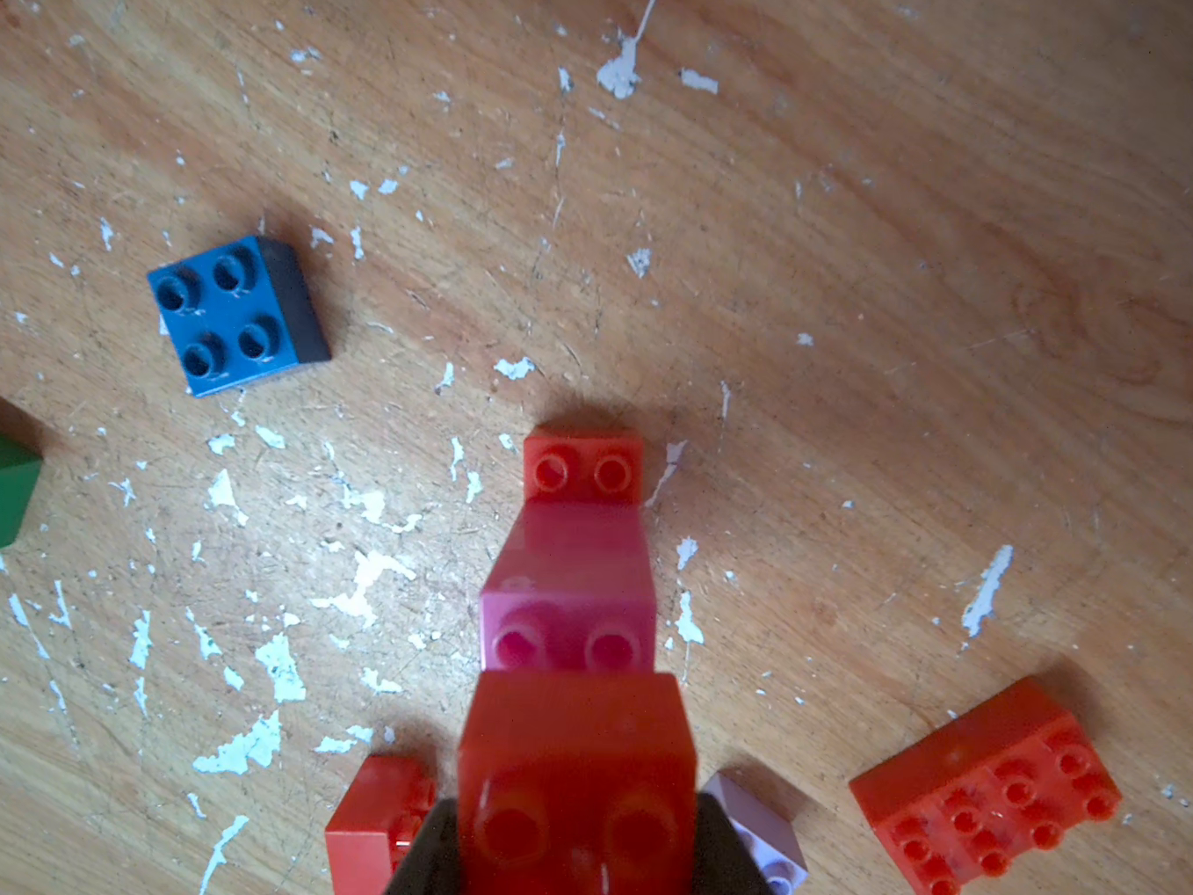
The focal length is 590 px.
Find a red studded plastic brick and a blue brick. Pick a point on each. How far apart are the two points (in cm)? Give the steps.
Red studded plastic brick: pixel (983, 796), depth ≈ 17.3 cm
Blue brick: pixel (234, 301), depth ≈ 15.4 cm
Offset across the image ≈ 24.6 cm
Depth offset = 17.3 − 15.4 = 1.9 cm
Distance = √(offset across the image² + depth offset²) = √(24.6² + 1.9²) = 24.7 cm
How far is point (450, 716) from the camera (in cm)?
19.9
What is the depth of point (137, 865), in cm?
22.1
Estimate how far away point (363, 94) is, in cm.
15.9
